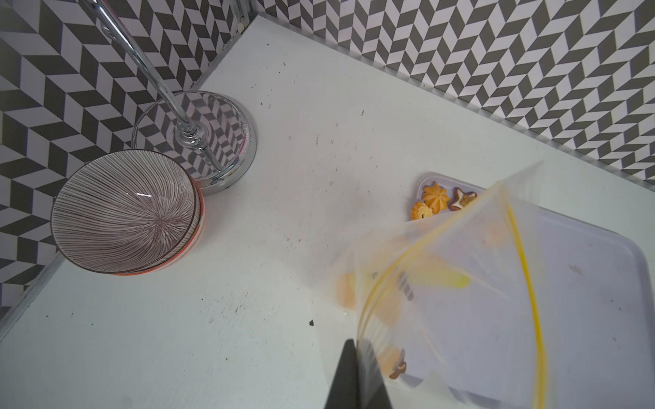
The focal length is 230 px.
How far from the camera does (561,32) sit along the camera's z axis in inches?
12.63

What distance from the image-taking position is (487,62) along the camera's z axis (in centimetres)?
38.3

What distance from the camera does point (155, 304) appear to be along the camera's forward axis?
10.53 inches

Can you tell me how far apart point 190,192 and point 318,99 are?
0.26m

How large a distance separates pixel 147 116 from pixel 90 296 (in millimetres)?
217

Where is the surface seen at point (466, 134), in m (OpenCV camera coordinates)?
(0.227, -0.142, 0.424)

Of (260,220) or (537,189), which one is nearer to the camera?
(260,220)

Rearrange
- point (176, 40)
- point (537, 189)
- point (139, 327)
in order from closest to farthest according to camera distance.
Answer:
point (139, 327)
point (176, 40)
point (537, 189)

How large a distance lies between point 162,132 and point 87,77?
3.35 inches

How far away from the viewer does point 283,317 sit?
0.921 ft

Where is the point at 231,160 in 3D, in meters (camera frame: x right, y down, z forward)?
(-0.156, -0.072, 0.315)

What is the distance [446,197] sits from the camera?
0.36 meters

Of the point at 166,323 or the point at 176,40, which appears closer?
the point at 166,323

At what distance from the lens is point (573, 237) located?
38.1cm

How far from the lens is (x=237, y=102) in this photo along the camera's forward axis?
1.219 ft

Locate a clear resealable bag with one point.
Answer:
[461,283]

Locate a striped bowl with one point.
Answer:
(124,212)

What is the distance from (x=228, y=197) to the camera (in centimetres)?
31.8

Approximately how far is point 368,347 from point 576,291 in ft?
1.43
